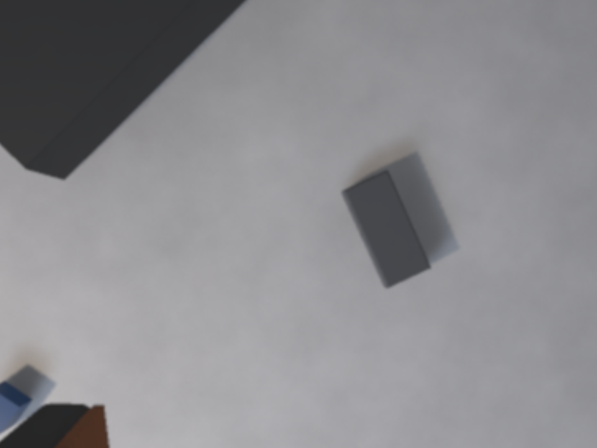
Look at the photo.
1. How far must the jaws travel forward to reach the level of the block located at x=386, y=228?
24.1 cm.
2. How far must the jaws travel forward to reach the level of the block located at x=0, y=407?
20.6 cm.
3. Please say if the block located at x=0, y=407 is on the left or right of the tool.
Left.
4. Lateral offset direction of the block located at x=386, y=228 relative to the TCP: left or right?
Right.
